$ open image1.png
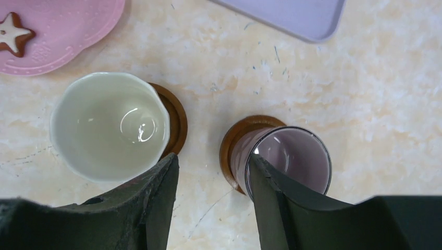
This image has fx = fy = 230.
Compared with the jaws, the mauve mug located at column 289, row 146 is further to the right in the image.
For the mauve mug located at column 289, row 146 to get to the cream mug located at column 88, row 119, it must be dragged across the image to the left.
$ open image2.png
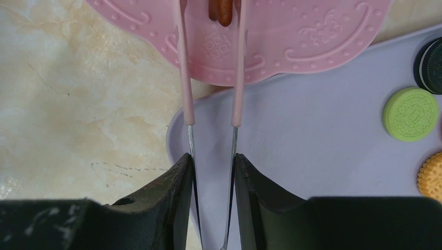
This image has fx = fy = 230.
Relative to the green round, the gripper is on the left.
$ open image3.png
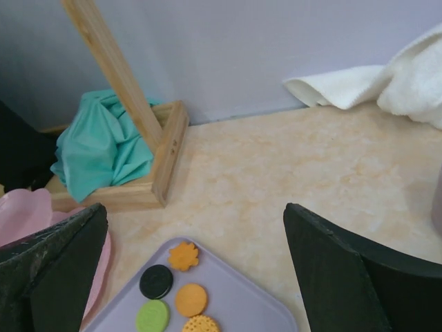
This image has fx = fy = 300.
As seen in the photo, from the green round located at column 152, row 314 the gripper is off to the right.
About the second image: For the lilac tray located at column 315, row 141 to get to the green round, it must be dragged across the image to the right.
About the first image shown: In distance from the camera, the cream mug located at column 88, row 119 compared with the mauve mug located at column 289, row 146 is closer.
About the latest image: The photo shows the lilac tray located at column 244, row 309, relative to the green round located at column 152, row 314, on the right.
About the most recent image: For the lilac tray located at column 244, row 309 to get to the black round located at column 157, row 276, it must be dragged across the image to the left.
